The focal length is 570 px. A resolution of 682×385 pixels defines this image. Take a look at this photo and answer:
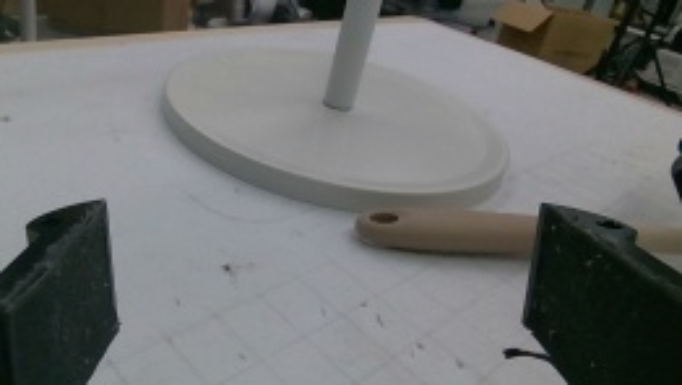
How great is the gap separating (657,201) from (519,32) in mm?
2478

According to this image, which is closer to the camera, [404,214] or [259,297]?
[259,297]

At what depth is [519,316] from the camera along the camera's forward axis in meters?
0.23

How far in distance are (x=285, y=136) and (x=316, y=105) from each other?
57 mm

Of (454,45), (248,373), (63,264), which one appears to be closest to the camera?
(63,264)

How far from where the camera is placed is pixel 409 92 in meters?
0.40

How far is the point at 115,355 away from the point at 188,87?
201 millimetres

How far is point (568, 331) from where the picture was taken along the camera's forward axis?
95 millimetres

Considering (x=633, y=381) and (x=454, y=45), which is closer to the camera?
(x=633, y=381)

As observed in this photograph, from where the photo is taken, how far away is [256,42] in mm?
474

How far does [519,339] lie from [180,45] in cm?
32.7

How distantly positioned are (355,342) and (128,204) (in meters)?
0.11

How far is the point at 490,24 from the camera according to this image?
11.810 ft

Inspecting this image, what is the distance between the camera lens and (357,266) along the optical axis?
0.767ft

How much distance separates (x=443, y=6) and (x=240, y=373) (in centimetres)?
383.4

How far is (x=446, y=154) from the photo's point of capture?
0.33 meters

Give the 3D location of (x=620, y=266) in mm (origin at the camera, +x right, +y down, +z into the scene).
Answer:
(38, 10, 83)

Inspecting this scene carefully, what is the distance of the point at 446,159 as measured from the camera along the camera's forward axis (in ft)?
1.05

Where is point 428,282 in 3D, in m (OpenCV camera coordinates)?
(0.035, 0.037, 0.236)

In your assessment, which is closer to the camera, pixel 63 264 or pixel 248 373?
pixel 63 264

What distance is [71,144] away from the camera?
0.26 metres

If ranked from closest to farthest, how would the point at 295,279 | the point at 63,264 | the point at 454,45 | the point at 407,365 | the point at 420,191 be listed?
the point at 63,264 → the point at 407,365 → the point at 295,279 → the point at 420,191 → the point at 454,45

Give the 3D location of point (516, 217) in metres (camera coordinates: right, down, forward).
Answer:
(0.077, 0.011, 0.262)
